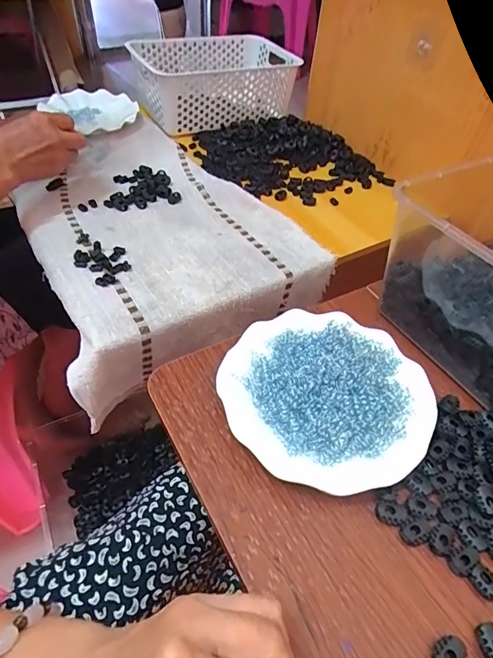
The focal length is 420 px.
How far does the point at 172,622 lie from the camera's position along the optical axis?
0.206 meters

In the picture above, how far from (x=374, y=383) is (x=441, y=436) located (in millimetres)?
74

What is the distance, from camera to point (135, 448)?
858 mm

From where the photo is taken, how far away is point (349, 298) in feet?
1.602

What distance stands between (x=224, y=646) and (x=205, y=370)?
0.770 feet

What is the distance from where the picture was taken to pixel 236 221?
0.612 meters

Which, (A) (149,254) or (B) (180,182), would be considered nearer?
(A) (149,254)

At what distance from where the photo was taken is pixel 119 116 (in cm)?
83.3

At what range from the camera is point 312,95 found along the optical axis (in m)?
0.844

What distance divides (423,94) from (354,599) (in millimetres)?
678

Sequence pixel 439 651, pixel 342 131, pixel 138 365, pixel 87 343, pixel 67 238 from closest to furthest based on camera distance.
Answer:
pixel 439 651 → pixel 87 343 → pixel 138 365 → pixel 67 238 → pixel 342 131

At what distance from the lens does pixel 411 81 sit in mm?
650

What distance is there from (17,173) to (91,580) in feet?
1.548

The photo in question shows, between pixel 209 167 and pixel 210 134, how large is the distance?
0.424ft

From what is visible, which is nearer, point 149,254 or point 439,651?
point 439,651

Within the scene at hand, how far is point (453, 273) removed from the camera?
0.469 meters

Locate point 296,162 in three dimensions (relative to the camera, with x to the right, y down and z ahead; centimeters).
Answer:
(9.0, -29.9, 74.8)

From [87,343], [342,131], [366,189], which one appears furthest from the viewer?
[342,131]

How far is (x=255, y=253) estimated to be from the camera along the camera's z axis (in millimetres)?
572

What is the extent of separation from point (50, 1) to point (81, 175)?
4.486 feet

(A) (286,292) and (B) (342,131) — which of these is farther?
(B) (342,131)

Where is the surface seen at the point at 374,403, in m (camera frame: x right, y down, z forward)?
(0.111, 0.064, 0.360)

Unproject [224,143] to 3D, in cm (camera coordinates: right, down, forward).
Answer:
(-4.0, -34.1, 76.6)
